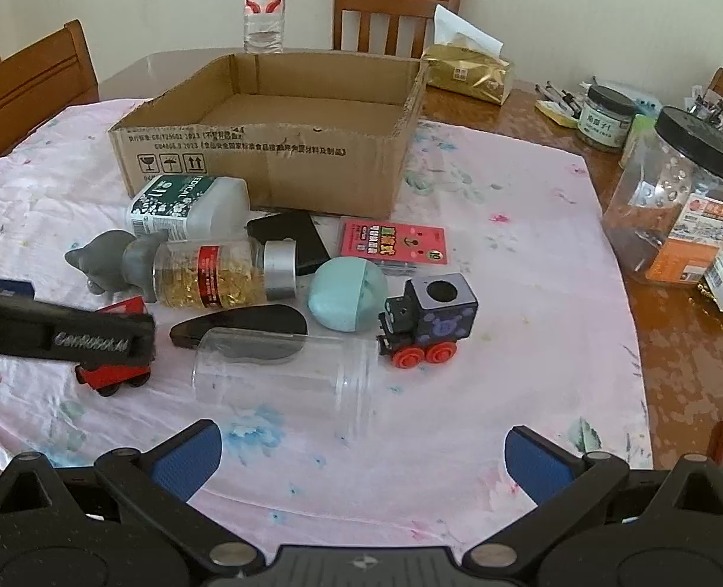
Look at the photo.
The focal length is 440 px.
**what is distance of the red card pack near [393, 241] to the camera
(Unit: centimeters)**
32.7 centimeters or so.

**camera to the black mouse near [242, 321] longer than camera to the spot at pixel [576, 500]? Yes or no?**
yes

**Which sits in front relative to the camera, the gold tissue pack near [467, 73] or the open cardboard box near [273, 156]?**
The open cardboard box.

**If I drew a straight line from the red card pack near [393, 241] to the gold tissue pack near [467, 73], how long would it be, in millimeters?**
389 millimeters or so.

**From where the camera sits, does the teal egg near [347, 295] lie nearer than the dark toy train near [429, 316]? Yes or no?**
no

